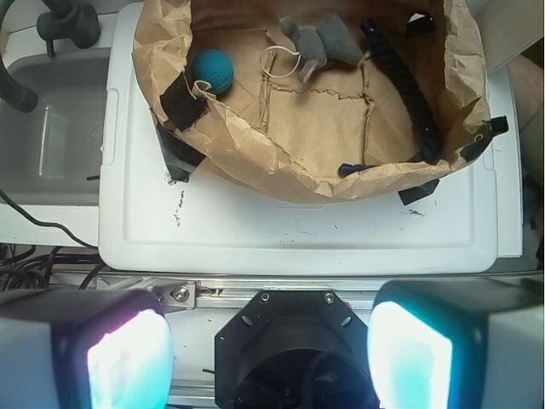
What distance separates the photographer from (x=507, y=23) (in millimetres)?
243

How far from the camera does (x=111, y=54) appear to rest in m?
0.305

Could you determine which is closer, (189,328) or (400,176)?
(400,176)

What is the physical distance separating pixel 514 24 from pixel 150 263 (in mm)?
438

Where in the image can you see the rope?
(417, 102)

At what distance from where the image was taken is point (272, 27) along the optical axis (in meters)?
0.291

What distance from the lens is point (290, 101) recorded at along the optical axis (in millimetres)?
293

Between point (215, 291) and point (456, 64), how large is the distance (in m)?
0.279

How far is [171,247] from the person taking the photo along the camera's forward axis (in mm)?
286

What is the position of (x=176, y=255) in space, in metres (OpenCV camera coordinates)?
(-0.084, 0.047, 0.286)

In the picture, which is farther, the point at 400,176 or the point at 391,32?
the point at 391,32

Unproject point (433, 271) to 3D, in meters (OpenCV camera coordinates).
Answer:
(0.179, 0.064, 0.279)

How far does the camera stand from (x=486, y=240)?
0.920 feet

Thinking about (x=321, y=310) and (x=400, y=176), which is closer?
(x=400, y=176)

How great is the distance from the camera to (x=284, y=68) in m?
0.293

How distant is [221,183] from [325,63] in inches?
6.50

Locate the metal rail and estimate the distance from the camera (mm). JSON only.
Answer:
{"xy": [256, 290], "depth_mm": 282}

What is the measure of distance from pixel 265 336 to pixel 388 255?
0.147 metres

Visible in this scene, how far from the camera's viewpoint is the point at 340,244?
11.15 inches
